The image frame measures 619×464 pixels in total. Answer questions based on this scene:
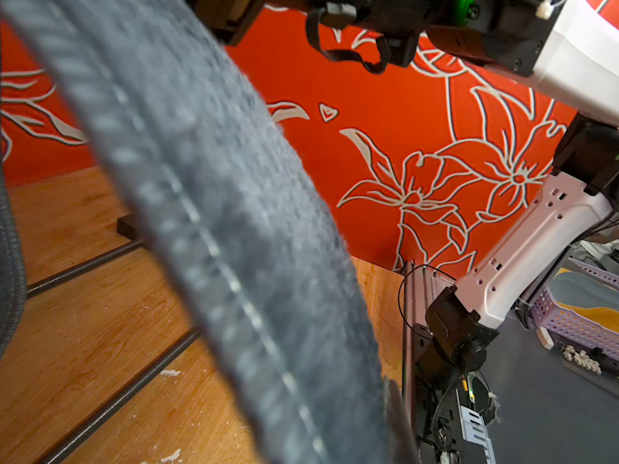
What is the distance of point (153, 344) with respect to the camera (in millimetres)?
405

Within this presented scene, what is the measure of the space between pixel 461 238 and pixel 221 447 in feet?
1.923

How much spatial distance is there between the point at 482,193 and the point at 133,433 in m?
0.668

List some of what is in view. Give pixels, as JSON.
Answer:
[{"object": "dark grey insole", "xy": [213, 230]}]

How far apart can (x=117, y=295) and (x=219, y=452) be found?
0.252 meters

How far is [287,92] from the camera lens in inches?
25.70

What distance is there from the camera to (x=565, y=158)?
286 mm

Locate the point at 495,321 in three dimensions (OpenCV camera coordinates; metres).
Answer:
(0.230, 0.104, 0.333)

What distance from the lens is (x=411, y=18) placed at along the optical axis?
14.5cm

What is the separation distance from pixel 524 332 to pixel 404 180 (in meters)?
0.411

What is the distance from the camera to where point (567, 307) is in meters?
0.606

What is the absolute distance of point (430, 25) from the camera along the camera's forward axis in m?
0.156

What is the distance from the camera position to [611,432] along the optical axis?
1.373ft

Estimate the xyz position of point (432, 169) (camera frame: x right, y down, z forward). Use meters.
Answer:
(0.271, -0.128, 0.612)

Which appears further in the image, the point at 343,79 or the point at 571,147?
the point at 343,79

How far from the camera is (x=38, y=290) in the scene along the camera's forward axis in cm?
43.5

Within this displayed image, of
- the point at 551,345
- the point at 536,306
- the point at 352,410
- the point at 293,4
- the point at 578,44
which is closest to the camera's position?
the point at 352,410

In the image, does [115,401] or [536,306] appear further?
[536,306]
